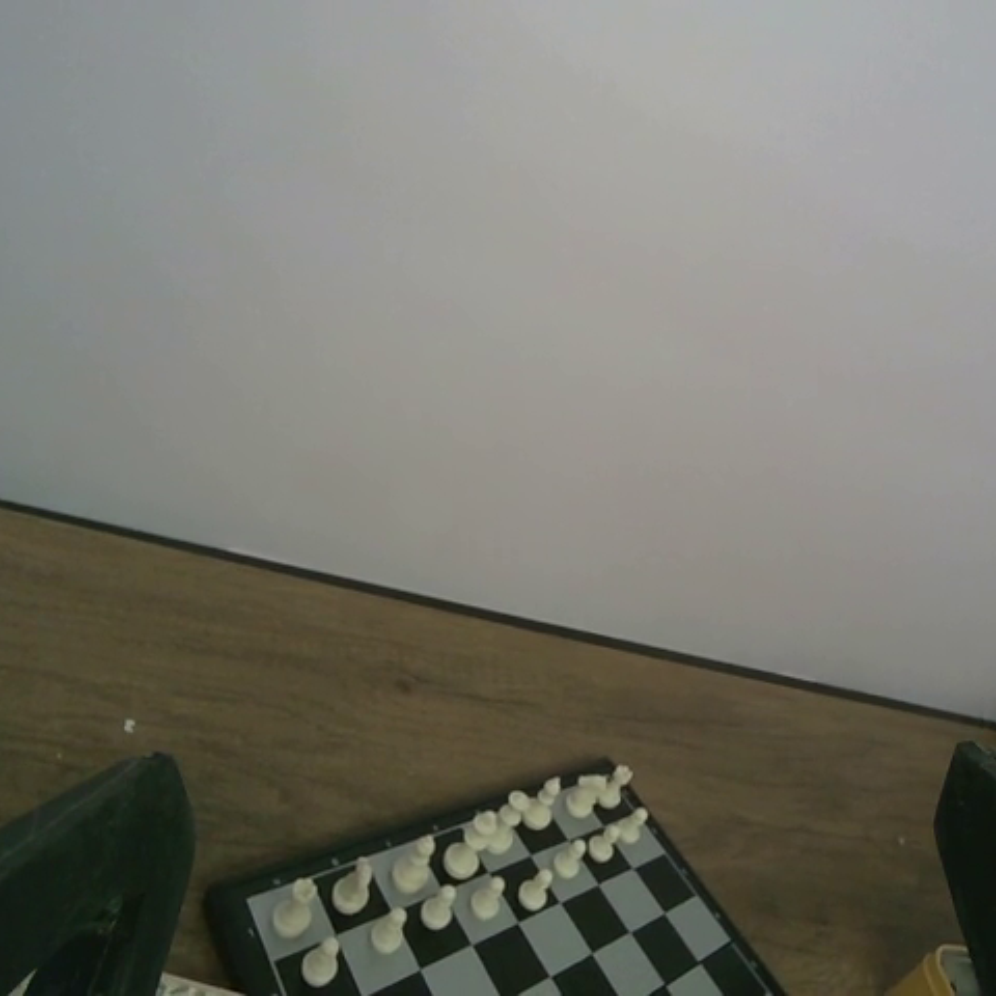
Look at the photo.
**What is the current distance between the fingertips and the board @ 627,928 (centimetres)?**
42.6 centimetres

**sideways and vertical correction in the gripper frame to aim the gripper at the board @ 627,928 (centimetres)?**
3.8 centimetres to the right, then 34.4 centimetres down

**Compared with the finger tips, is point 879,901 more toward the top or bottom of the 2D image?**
bottom

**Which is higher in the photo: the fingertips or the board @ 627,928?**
the fingertips

